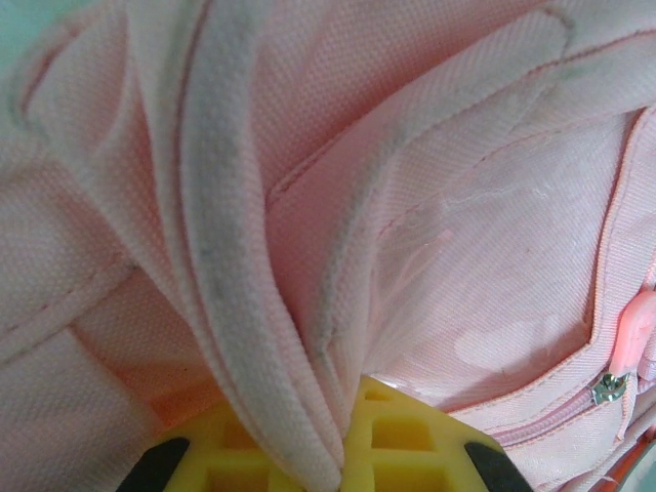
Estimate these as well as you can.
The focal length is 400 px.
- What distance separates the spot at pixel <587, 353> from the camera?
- 12.3 cm
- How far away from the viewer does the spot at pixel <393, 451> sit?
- 6.1 cm
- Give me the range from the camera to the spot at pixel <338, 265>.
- 6.4 cm
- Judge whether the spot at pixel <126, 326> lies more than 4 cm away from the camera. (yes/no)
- Yes
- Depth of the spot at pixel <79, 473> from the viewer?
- 7.8 cm
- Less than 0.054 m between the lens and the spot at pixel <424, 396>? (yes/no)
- No
